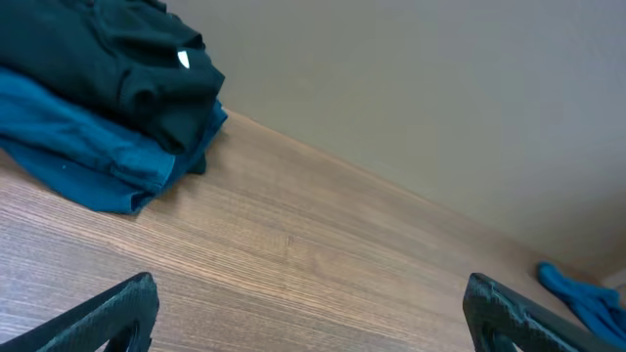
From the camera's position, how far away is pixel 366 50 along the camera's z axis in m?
0.540

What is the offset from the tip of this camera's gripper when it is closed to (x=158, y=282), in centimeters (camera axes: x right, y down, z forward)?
(-12.7, 5.4, 16.6)

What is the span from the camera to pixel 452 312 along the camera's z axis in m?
0.425

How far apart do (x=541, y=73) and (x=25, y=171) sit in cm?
74.4

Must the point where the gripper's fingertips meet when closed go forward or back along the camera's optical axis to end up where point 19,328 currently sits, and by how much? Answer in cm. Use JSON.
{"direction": "forward", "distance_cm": 9.9}

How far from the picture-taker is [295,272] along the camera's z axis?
1.132ft

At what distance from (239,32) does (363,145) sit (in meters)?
0.308

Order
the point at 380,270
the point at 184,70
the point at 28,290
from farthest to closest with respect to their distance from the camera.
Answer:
the point at 380,270 → the point at 184,70 → the point at 28,290

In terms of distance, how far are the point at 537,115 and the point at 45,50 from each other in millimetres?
741

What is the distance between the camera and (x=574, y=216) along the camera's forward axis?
751 millimetres

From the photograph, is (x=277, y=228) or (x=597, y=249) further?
(x=597, y=249)

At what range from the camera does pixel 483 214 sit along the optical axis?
0.747 metres

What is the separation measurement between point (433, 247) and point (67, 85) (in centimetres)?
54.1

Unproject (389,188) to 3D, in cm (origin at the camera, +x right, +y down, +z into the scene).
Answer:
(15.7, 2.4, 66.0)

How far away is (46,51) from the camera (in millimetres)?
265

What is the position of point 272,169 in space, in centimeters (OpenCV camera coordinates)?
(-6.4, -1.1, 49.4)

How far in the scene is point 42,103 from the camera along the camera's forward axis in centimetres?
26.3

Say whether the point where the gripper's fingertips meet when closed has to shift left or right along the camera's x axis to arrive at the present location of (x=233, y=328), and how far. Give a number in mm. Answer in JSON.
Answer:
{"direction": "left", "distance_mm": 66}

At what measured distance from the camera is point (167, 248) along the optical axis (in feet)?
0.951

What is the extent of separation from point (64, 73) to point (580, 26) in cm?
71.8

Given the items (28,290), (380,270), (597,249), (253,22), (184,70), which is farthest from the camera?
(597,249)

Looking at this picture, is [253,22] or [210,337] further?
[253,22]

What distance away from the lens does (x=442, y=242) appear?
582 millimetres

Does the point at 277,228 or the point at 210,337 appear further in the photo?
the point at 277,228

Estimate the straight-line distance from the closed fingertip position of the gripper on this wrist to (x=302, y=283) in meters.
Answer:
0.255

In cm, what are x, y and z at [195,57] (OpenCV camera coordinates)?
(-15.0, -15.1, 39.9)

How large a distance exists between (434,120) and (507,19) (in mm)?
198
